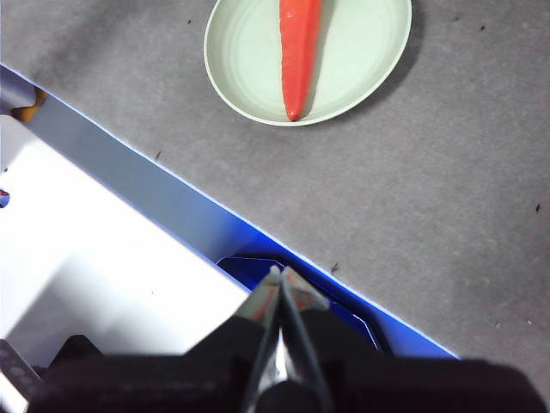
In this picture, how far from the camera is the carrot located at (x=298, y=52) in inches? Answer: 14.1 inches.
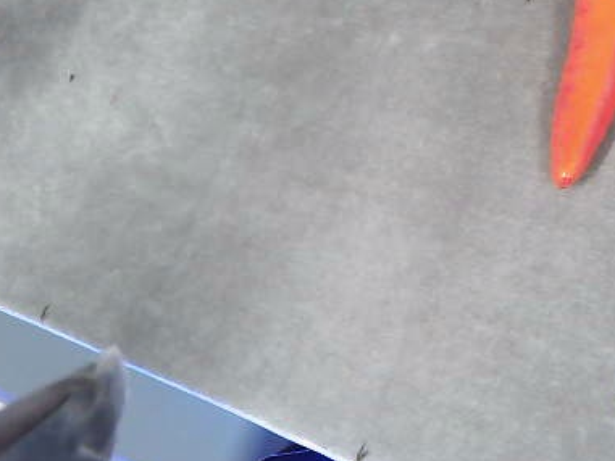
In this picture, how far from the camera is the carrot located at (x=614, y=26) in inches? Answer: 12.7 inches.
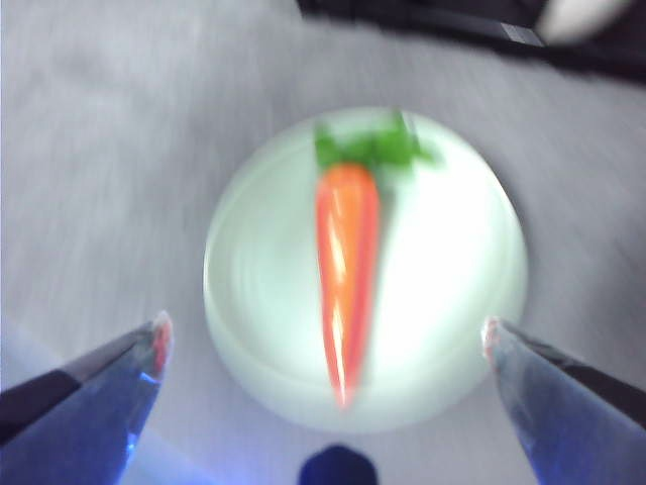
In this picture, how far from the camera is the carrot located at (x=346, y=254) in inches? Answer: 10.8 inches.
